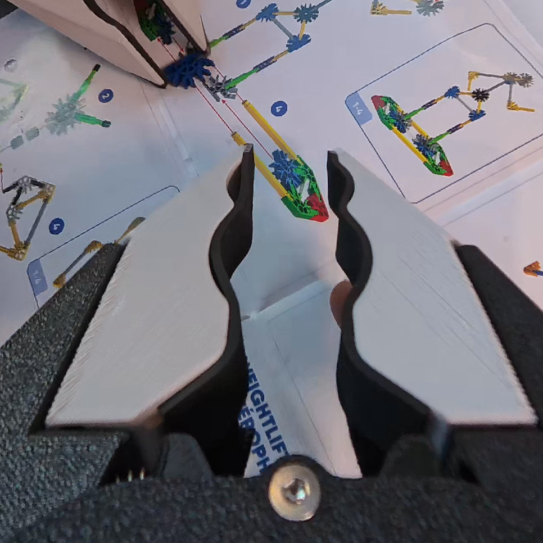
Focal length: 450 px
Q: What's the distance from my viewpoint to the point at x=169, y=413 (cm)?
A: Approx. 6.9 cm
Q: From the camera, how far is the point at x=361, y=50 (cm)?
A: Approx. 17.2 cm
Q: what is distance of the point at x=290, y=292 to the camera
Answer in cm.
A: Approx. 16.7 cm
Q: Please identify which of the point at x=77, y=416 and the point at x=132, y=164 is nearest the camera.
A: The point at x=77, y=416
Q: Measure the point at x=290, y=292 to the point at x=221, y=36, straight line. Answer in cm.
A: Approx. 11.6 cm
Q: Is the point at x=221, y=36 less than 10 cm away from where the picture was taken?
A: Nope
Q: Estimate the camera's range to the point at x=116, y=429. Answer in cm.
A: Approx. 6.8 cm
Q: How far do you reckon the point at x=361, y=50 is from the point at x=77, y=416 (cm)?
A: Approx. 16.4 cm
